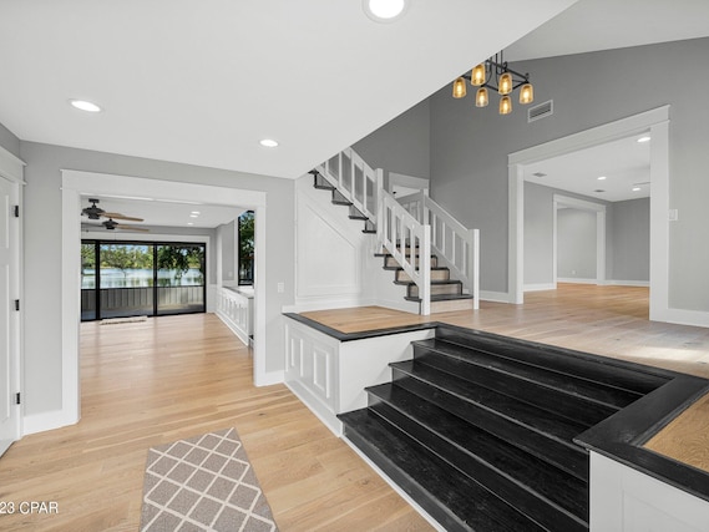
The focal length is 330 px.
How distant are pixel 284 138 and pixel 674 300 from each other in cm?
431

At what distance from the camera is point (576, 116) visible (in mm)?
4400

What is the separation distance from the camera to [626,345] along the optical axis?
2.32 metres

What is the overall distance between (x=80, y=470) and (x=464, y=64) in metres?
3.54

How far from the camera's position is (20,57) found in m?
1.72

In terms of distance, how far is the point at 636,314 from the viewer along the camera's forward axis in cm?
385

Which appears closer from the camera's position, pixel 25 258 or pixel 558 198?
pixel 25 258

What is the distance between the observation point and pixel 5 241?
258 centimetres

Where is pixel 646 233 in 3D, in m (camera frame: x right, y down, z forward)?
(7.85, -0.86, 8.41)

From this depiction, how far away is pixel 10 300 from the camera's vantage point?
267cm

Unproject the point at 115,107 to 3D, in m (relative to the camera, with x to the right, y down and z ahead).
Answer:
(-1.59, -1.06, 2.24)

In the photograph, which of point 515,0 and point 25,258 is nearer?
point 515,0

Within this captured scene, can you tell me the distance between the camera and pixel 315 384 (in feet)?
10.3

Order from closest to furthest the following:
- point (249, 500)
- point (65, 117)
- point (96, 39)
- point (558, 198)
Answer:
point (96, 39) → point (249, 500) → point (65, 117) → point (558, 198)

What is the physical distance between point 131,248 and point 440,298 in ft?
29.8

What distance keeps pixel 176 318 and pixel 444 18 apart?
9.24 metres

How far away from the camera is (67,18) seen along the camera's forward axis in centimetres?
142

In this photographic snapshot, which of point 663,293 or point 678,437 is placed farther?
point 663,293

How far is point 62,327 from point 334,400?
8.12 ft

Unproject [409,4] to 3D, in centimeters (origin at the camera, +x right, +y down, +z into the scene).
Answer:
(22, -102, 126)

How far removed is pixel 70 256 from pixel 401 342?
3077 millimetres

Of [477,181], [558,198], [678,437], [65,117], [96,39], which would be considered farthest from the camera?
[558,198]

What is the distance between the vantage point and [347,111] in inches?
87.3
